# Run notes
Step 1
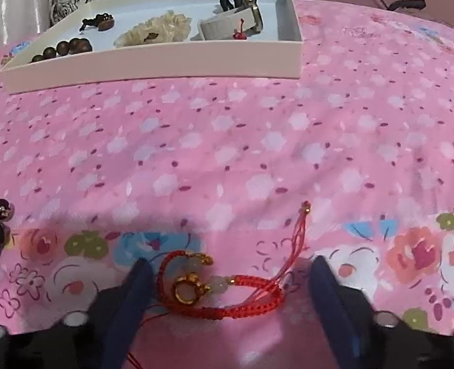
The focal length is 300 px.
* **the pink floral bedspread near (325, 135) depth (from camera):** 18.8 centimeters
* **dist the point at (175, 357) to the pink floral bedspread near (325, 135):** 15.6 centimeters
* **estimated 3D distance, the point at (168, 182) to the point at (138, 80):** 14.0 centimeters
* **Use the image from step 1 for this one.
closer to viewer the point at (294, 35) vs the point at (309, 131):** The point at (309, 131)
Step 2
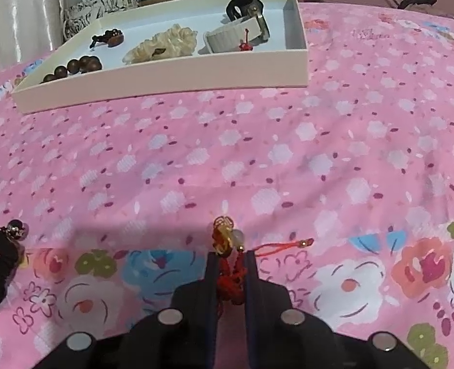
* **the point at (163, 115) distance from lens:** 23.7 centimeters
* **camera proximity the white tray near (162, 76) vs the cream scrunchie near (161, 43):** The white tray
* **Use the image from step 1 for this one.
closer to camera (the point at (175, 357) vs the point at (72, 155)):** The point at (175, 357)
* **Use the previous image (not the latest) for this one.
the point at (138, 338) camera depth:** 11.0 centimeters
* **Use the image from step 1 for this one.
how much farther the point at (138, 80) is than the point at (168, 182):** 8.9 centimeters
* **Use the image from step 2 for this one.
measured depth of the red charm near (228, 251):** 11.7 centimeters
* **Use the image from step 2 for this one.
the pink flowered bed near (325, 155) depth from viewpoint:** 17.9 centimeters
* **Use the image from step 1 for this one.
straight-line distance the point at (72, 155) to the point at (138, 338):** 14.0 centimeters
